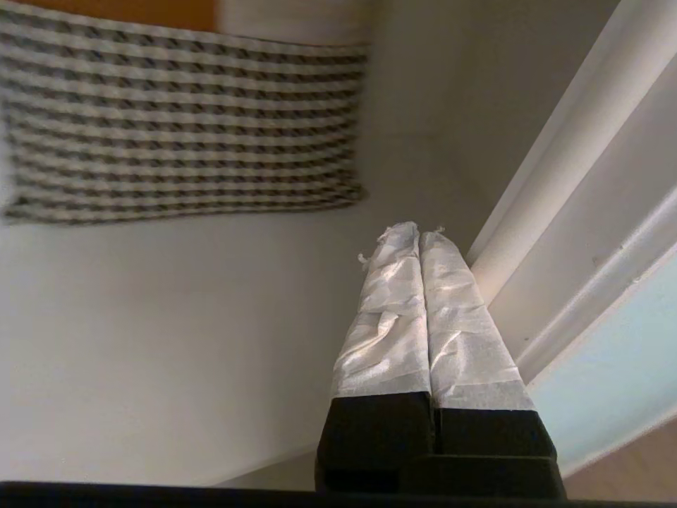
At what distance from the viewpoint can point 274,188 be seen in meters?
0.63

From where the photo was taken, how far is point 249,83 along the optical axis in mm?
533

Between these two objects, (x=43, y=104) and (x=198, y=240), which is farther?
(x=198, y=240)

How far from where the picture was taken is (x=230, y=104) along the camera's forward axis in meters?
0.54

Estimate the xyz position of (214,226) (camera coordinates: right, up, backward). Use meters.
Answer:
(-0.164, 0.037, -0.623)

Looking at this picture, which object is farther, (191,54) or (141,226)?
(141,226)

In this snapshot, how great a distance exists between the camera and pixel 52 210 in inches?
21.94

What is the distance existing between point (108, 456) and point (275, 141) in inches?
15.12

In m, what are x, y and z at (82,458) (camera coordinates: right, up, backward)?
(-0.211, -0.169, -0.391)

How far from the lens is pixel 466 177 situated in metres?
0.80

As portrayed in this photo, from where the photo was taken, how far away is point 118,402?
1.411 feet

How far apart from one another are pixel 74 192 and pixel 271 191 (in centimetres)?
22.9

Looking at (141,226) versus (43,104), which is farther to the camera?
(141,226)

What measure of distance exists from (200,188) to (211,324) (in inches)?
7.34

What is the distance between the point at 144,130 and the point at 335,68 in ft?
0.76

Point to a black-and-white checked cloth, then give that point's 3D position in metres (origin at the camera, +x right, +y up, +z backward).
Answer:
[181,128], at (-0.181, 0.146, -0.548)

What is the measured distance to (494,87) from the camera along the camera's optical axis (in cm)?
69.6

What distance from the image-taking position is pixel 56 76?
0.48m
